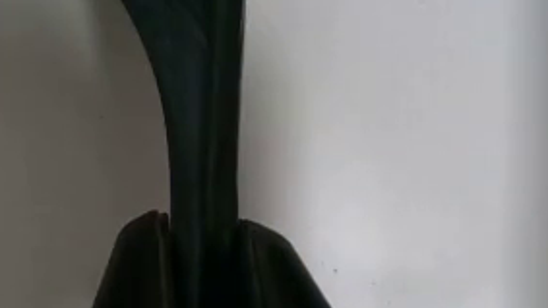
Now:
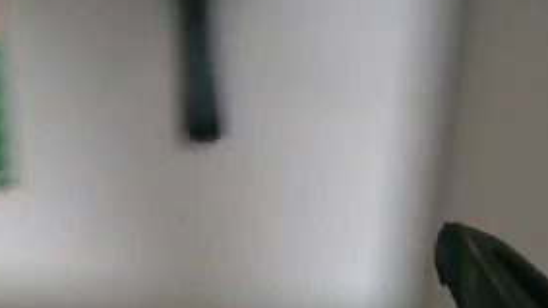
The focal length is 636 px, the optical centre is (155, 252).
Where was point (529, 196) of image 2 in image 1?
out of view
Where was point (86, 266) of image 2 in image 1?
out of view
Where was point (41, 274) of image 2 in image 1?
out of view
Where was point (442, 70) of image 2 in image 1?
out of view
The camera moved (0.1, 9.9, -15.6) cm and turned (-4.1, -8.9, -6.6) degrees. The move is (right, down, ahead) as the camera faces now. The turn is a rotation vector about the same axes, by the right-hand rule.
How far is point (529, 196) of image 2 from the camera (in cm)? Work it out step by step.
Match in image 1: out of view, so can't triangulate
Estimated depth: about 23.8 cm
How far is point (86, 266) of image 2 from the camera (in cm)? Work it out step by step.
Match in image 1: out of view, so can't triangulate
Estimated depth: about 33.7 cm
